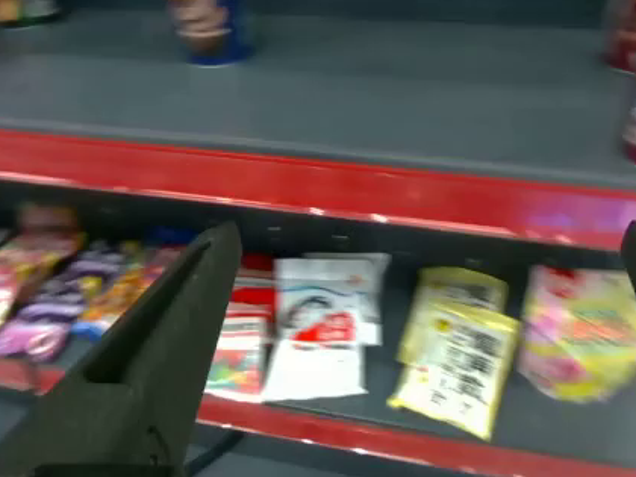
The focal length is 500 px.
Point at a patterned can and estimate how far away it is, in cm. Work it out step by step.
Pixel: (218, 44)
Edges: (176, 26), (244, 16)
Apparent size = √((244 - 176)² + (26 - 16)²) = 69 px
Actual size ≈ 6.1 cm
Distance = focal length · actual size / apparent size = 500 · 6.1 / 69 = 44.2 cm
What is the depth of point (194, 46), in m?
0.466
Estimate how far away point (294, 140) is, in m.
0.368
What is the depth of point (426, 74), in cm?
46.0
